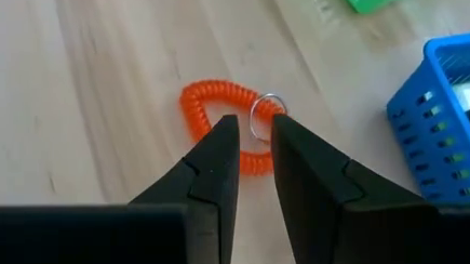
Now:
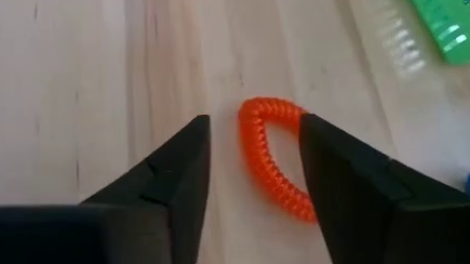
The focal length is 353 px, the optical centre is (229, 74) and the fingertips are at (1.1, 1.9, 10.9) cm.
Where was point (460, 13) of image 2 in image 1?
out of view
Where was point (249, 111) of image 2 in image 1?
[187, 97]
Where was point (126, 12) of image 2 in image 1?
[64, 35]
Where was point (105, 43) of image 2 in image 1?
[50, 67]
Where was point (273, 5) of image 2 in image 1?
out of view
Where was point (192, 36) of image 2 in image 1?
[127, 44]
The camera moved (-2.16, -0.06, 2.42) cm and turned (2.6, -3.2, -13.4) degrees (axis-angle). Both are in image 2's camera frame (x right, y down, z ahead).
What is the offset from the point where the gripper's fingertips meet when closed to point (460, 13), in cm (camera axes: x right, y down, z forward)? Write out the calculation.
Same point in image 1: out of view, so can't triangulate
Estimated depth ≈ 18.5 cm
Right of the camera ≈ 12.3 cm
Down from the camera ≈ -3.2 cm
Offset = (right, down, depth) - fingertips = (12.3, -3.2, 18.5) - (1.1, 1.9, 10.9) = (11.2, -5.1, 7.6) cm
Would closing now pinch that exact spot? no
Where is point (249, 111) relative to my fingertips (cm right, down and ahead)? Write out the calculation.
Same point in image 1: (187, 97)
Lens distortion: small
With the camera's turn undone = (187, 97) rotated by (-2.6, 3.2, 13.4) degrees = (201, 105)
Shift in x = 201 - 249 = -48 px
Pixels from centre = 201 - 229 = -28 px
Depth = (focal length × move right - pixels from centre × move ahead) / shift = (353 × (-2.16) - (-28) × 2.42) / (-48) = (-762.48 - (-67.76)) / (-48) = -694.72 / (-48) = 14.5 cm
Right of the camera = (x - centre x) × depth / focal length = (249 - 229) × 14.5 / 353 = 0.8 cm
Down from the camera = (y - centre y) × depth / focal length = (111 - 74) × 14.5 / 353 = 1.5 cm
Offset = (right, down, depth) - fingertips = (0.8, 1.5, 14.5) - (1.1, 1.9, 10.9) = (-0.3, -0.4, 3.6) cm
Would closing now pinch that exact spot? no
